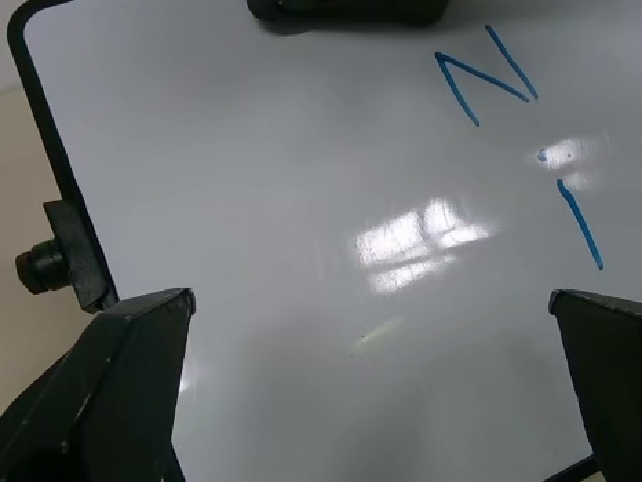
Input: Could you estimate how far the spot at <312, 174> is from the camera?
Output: 16.8 cm
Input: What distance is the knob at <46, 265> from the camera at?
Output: 15.1 cm
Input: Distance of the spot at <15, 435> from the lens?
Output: 6.0 cm
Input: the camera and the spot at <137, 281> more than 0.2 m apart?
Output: No
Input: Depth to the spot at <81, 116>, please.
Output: 16.9 cm
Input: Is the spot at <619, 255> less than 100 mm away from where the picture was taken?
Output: No
